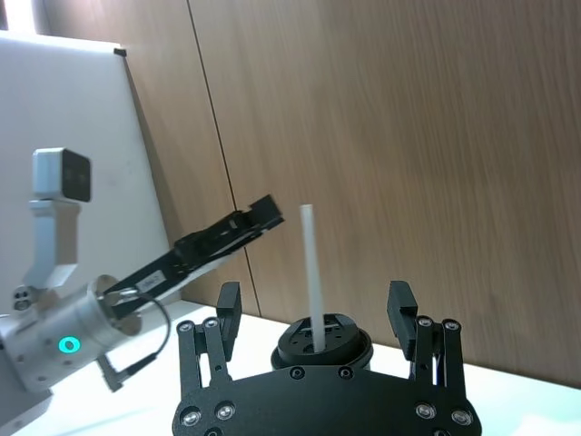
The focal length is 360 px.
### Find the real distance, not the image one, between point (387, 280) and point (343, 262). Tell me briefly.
They're about 70 millimeters apart.

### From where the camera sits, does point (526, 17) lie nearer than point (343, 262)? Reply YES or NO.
YES

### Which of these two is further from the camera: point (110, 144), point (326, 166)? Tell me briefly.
Point (110, 144), I'd say.

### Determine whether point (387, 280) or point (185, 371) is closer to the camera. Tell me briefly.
Point (185, 371), I think.

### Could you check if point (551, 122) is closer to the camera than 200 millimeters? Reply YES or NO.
NO

